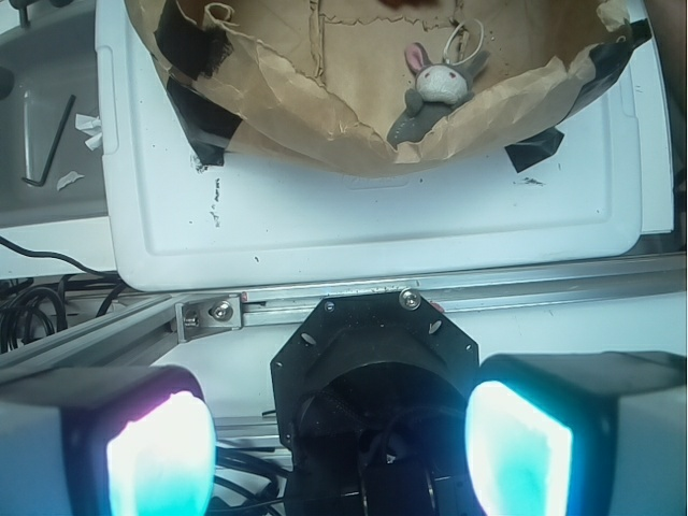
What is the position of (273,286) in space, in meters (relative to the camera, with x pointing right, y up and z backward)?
(-0.042, -0.019, -0.280)

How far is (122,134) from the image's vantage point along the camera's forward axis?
0.907 feet

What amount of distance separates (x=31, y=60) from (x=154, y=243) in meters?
0.212

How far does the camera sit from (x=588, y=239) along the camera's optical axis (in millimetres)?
277

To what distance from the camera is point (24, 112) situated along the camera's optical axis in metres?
0.295

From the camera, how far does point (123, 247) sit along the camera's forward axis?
0.917ft

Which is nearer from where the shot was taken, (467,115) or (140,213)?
(467,115)

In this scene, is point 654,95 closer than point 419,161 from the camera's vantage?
No

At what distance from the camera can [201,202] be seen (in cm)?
27.8

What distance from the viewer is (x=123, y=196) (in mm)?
279

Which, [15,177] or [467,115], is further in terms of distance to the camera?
[15,177]

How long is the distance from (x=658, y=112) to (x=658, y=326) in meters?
0.187

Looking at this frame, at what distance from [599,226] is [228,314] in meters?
0.310

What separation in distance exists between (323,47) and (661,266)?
0.334m

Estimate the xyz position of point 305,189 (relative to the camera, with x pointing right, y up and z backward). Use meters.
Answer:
(-0.016, 0.057, -0.277)

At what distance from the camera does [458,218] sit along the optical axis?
277 millimetres

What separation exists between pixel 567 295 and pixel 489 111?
200 millimetres

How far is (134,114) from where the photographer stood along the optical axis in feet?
0.903

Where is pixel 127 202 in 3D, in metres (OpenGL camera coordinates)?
(-0.160, 0.048, -0.279)

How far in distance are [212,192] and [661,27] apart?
16.53 inches

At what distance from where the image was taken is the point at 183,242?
0.279 metres
